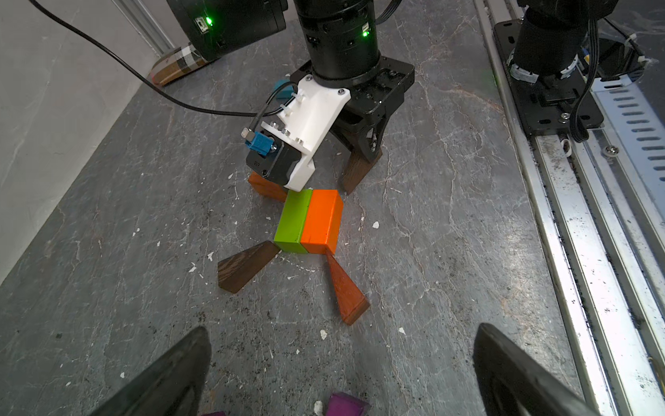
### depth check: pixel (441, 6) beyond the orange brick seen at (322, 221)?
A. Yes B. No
A

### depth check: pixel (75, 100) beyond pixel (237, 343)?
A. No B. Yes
B

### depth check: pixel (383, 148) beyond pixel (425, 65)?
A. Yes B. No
B

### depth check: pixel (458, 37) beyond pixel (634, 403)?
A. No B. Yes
B

